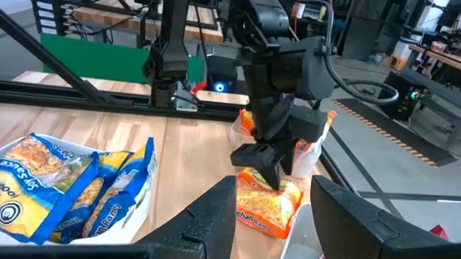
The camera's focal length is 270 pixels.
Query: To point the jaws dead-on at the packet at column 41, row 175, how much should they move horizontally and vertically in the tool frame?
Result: It's 25.2 cm to the left and 8.5 cm down in the gripper's frame.
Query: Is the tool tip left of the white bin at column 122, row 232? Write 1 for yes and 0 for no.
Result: 0
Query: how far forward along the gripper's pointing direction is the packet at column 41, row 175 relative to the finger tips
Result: The packet at column 41, row 175: 17.8 cm.
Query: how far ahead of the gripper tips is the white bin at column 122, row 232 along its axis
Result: 15.8 cm ahead.
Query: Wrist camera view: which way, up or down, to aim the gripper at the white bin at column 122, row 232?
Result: Move down in the image.
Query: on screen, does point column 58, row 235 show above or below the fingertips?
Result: In the photo, point column 58, row 235 is below the fingertips.
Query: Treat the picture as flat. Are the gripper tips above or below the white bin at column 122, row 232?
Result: In the picture, the gripper tips are above the white bin at column 122, row 232.
